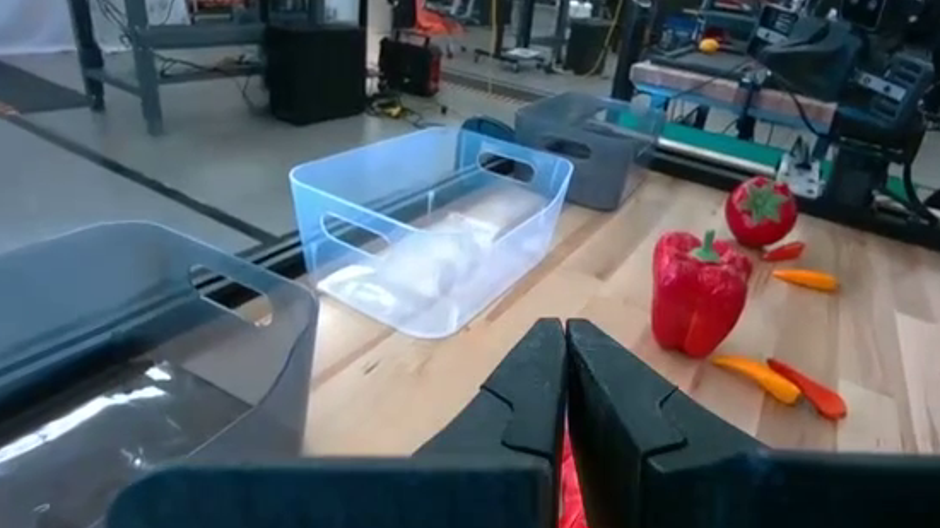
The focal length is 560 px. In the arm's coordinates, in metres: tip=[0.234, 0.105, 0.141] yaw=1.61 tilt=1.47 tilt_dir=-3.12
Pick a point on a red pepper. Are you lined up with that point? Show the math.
Red pepper: at (703, 270)
Where the gripper would land if lowered vertically: below the image
Error right in the image: about 0.117 m
Error up in the image: about 0.218 m
Image right, in the arm's axes = (cos(yaw), sin(yaw)) = (cos(1.61), sin(1.61)) = (-0.039, 0.999)
Image up, in the arm's axes = (-sin(yaw), cos(yaw)) = (-0.999, -0.039)
Move = error right * image right + error up * image up = 0.117 * (-0.039, 0.999) + 0.218 * (-0.999, -0.039) = (-0.222, 0.108) m
Target = tip + move = (0.234, 0.105) + (-0.222, 0.108) = (0.012, 0.213) m
Distance to move = sqrt((-0.222)^2 + 0.108^2) = 0.247 m
Lined up (within 0.02 m)? 0.247 >= 0.02, so no
